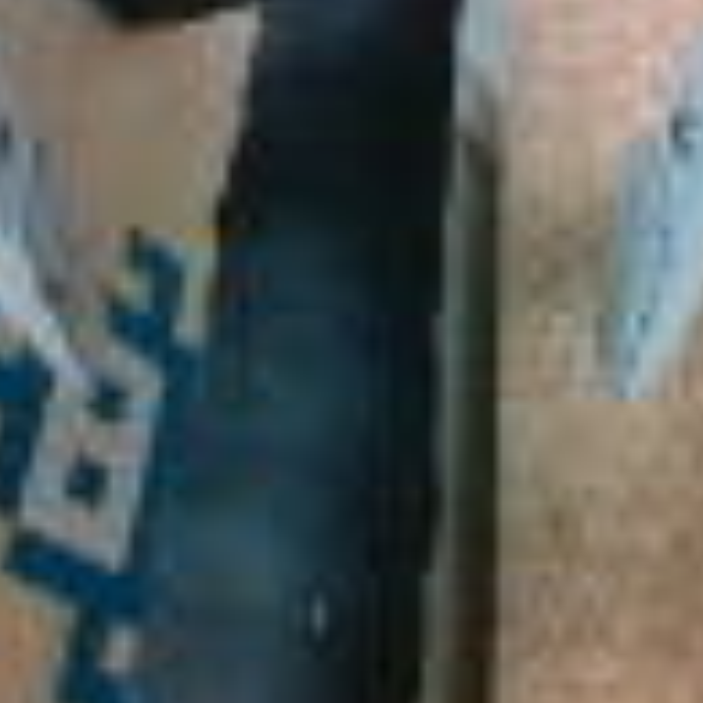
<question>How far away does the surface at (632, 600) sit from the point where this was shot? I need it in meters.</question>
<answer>0.258 m</answer>
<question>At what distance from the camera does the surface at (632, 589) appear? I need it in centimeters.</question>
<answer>25.9 cm</answer>
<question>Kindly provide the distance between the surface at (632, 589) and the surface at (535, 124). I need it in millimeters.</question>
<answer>154 mm</answer>
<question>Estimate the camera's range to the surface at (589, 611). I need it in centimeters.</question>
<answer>26.2 cm</answer>
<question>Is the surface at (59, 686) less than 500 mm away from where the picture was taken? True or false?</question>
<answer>true</answer>
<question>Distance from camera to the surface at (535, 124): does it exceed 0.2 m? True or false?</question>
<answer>true</answer>
